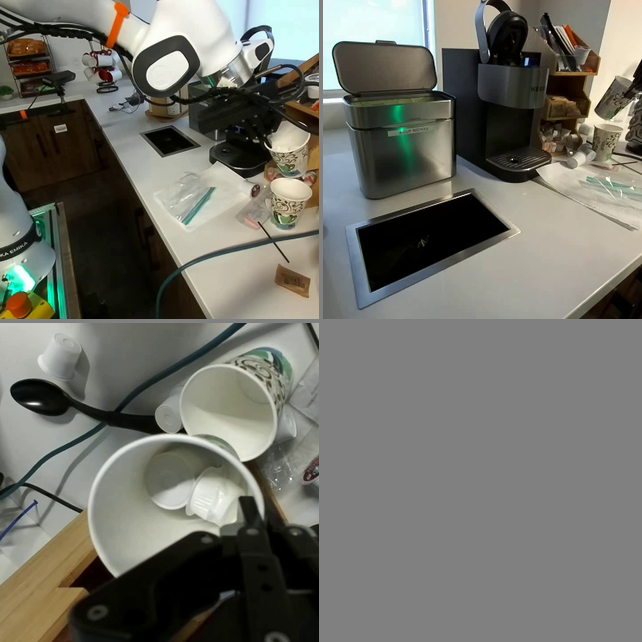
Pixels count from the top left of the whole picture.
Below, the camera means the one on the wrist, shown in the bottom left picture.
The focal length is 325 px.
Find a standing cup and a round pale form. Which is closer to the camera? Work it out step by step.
Standing cup: at (235, 412), depth ≈ 29.5 cm
Round pale form: at (168, 478), depth ≈ 22.4 cm
Comparison: 22.4 < 29.5
Closer to the camera: round pale form
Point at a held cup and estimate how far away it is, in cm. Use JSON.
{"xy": [143, 526], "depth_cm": 22.0}
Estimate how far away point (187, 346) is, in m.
0.373
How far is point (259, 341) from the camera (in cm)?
33.3
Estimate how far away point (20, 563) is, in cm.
81.4
